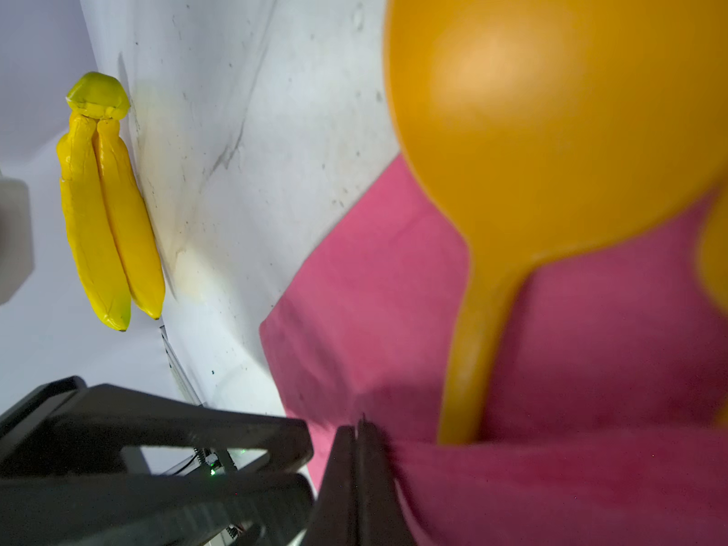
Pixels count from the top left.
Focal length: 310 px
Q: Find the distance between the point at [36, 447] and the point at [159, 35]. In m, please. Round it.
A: Around 0.18 metres.
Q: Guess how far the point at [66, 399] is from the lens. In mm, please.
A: Around 107 millimetres.
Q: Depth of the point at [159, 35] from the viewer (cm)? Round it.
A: Around 16 centimetres.
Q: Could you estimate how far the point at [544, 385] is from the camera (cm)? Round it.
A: Around 5 centimetres.
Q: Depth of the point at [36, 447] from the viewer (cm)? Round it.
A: Around 9 centimetres.
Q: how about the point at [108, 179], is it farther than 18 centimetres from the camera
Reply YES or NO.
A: YES.
